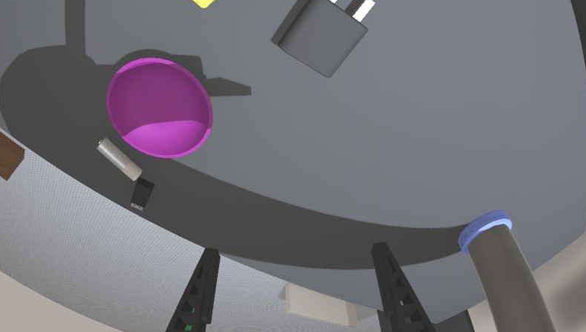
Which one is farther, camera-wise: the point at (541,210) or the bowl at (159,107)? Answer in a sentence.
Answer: Of the two, the point at (541,210) and the bowl at (159,107), the farther is the point at (541,210).
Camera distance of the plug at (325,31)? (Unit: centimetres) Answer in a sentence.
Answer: The camera's distance to the plug at (325,31) comes out to 17.5 centimetres.
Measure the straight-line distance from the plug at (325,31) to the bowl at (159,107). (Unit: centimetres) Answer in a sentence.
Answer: The Euclidean distance from the plug at (325,31) to the bowl at (159,107) measures 14.2 centimetres.
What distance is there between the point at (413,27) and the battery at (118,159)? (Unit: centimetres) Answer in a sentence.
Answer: The direct distance between the point at (413,27) and the battery at (118,159) works out to 27.6 centimetres.
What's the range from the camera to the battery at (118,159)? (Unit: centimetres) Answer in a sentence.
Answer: In camera coordinates, the battery at (118,159) has a depth of 24.0 centimetres.
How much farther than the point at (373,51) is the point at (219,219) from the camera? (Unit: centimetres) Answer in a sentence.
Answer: The front-to-back separation from the point at (373,51) back to the point at (219,219) is 11.7 centimetres.
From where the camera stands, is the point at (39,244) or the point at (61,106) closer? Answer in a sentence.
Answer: Out of the point at (39,244) and the point at (61,106), closest to the camera is the point at (61,106).
